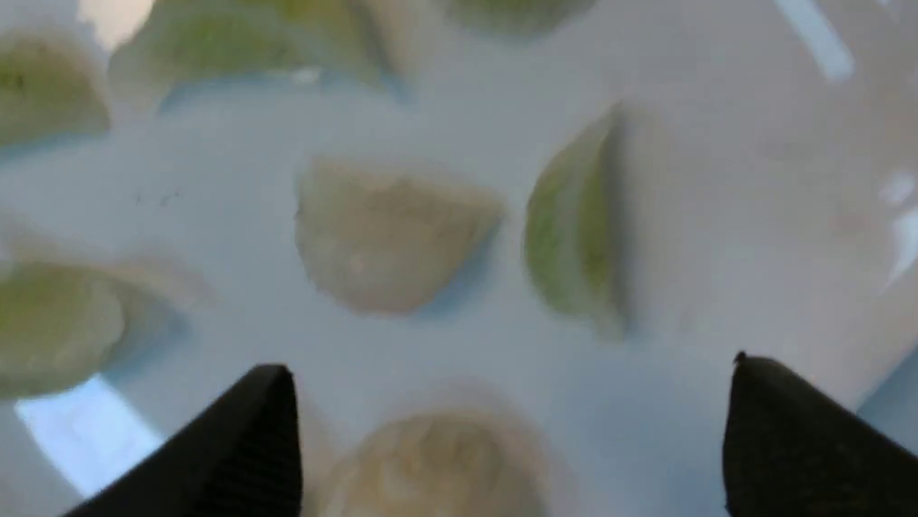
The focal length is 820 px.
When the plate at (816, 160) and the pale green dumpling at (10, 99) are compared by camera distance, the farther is the pale green dumpling.
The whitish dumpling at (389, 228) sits 19 cm from the camera.
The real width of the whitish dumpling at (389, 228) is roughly 4 cm.
